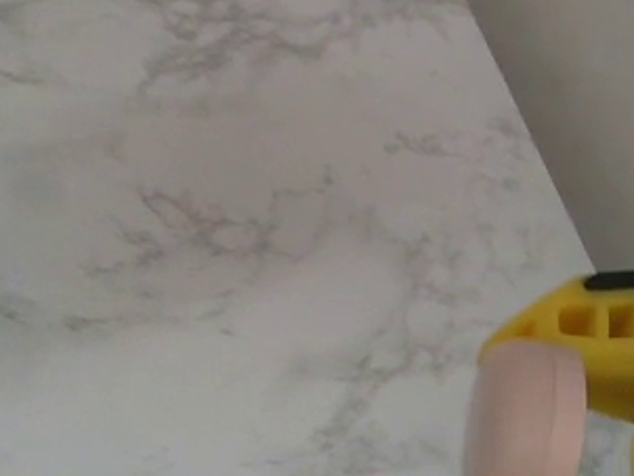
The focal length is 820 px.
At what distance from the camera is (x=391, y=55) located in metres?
0.628

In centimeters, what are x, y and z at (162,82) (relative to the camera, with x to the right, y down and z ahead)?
(-8.9, -9.0, 46.5)

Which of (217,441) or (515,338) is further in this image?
(217,441)

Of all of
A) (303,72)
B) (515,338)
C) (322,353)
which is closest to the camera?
(515,338)

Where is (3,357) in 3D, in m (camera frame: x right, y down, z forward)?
(-0.136, 0.052, 0.355)

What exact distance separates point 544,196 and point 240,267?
345 mm

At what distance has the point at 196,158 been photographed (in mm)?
463

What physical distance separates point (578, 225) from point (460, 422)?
1.068ft

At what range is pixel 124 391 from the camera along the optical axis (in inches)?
15.31

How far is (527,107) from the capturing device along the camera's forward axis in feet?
2.602

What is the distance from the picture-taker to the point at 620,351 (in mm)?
230

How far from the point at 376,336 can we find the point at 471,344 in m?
0.090

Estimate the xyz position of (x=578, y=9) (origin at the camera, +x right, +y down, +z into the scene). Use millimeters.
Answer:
(239, -209, 741)

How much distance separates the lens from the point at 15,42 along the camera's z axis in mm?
408

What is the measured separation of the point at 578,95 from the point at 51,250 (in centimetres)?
54.4

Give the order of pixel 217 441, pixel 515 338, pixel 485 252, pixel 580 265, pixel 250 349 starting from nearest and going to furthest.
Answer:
pixel 515 338
pixel 217 441
pixel 250 349
pixel 485 252
pixel 580 265

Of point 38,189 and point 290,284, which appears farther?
point 290,284

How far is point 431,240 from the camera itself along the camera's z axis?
1.906 feet

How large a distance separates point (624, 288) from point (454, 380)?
31.9 cm

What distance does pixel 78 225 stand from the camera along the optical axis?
399 millimetres

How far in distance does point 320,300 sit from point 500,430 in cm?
28.1

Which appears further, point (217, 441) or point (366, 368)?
point (366, 368)

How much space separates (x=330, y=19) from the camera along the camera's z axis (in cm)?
59.1
